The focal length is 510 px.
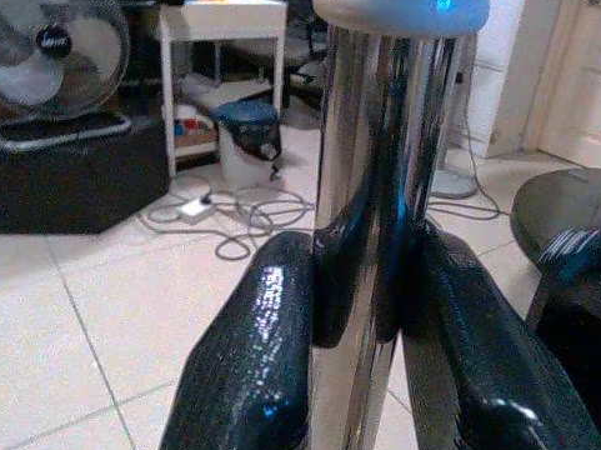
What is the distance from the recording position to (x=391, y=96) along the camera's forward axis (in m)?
0.07

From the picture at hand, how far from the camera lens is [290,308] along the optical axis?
2.86 inches

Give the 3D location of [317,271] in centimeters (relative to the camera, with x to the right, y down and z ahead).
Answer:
(0.3, 0.8, 9.0)

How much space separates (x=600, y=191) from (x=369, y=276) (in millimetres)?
1331

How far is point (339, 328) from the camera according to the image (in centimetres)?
9.2

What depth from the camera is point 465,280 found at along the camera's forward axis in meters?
0.08

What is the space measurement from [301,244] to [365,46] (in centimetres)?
3.7

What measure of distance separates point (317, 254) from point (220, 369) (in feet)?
0.11

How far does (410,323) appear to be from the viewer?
0.291 ft

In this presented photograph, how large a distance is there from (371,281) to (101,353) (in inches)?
46.76

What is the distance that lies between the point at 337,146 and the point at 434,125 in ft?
0.05

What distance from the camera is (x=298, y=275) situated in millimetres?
82

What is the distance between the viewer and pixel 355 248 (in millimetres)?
83

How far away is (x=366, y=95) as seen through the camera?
0.239 feet

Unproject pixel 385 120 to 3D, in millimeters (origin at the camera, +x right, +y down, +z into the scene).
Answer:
(12, -15, 73)

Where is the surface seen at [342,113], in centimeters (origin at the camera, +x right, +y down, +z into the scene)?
(0.6, -1.7, 7.6)

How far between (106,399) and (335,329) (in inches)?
42.81

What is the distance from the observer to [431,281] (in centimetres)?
7.9
